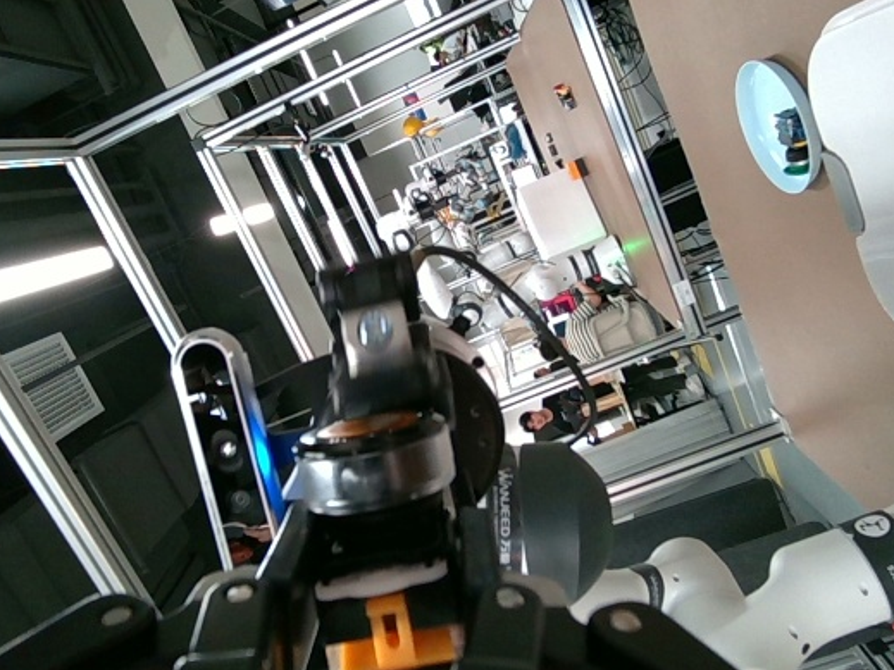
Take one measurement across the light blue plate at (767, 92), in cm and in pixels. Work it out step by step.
Actual size ≈ 17.3 cm
Edges: (754, 61), (804, 190)
Size in the image = √((804 − 754)² + (190 − 61)²) = 138 px
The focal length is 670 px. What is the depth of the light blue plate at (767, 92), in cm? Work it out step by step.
Depth = focal length × actual size / size in the image = 670 × 17.3 / 138 = 84.0 cm
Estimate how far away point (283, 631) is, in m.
0.121
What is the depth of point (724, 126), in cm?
106.0
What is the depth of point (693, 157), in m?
1.280
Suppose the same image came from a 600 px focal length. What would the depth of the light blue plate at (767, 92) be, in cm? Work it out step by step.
Depth = focal length × actual size / size in the image = 600 × 17.3 / 138 = 75.2 cm
